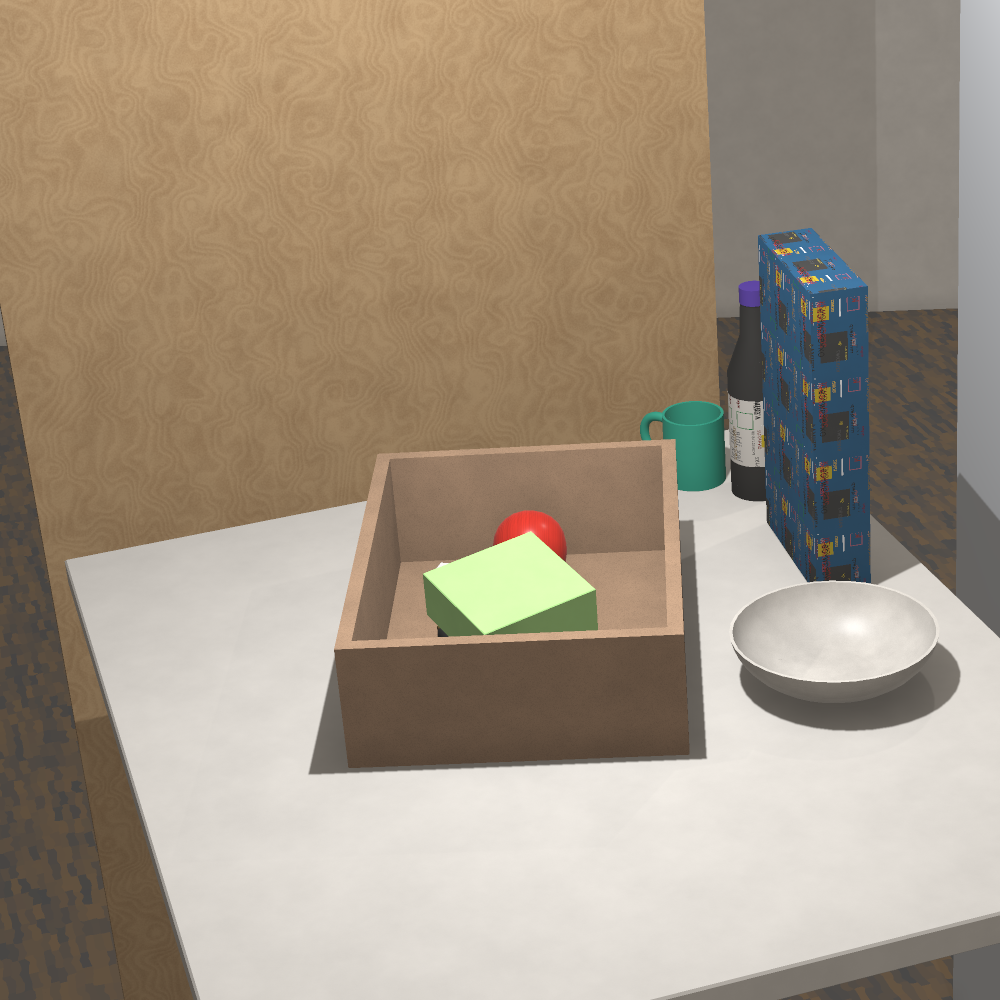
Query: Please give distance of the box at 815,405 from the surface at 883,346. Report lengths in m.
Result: As the crow flies, the box at 815,405 to the surface at 883,346 is 3.00 m.
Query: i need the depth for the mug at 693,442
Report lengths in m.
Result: The mug at 693,442 lies at roughly 2.53 m from the camera.
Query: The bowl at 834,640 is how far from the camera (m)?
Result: From where the picture was taken, the bowl at 834,640 is about 2.23 m away.
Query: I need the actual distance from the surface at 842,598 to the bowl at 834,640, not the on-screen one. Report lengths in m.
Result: In the real scene, the surface at 842,598 and the bowl at 834,640 are separated by 0.04 m, point to point.
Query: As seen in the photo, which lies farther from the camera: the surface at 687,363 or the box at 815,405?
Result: Between the surface at 687,363 and the box at 815,405, the one lying at greater depth is the surface at 687,363.
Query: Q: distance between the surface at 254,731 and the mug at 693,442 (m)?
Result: The distance from the surface at 254,731 to the mug at 693,442 is 0.62 m.
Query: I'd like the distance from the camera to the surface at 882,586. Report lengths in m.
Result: The distance from the camera to the surface at 882,586 is 2.23 m.
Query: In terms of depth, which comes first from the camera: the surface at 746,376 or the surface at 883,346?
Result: Between the surface at 746,376 and the surface at 883,346, the one more in the foreground is the surface at 746,376.
